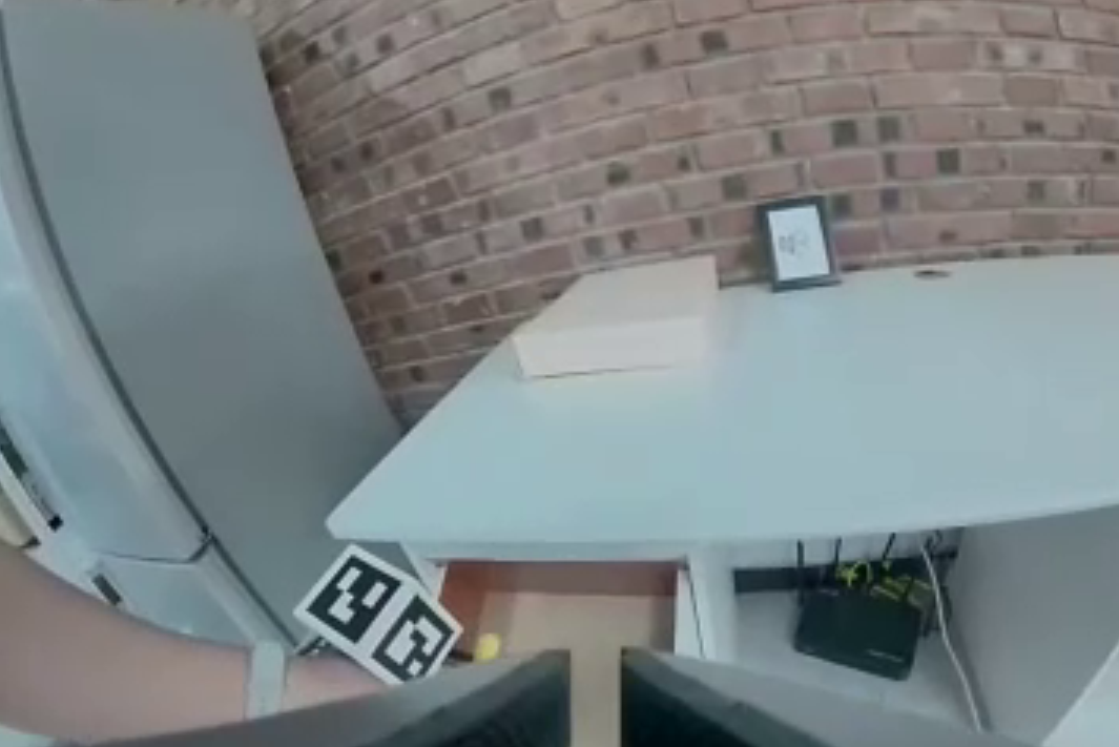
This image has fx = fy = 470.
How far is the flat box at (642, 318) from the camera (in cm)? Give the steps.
Real span ≈ 25.3 cm
Edge pixels: (511, 337), (714, 308)
Span in the image = √((714 − 511)² + (337 − 308)²) = 205 px
Depth = focal length × real span / span in the image = 470 × 25.3 / 205 = 58.0 cm
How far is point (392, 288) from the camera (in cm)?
93.5
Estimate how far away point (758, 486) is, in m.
0.34
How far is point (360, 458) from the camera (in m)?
0.91
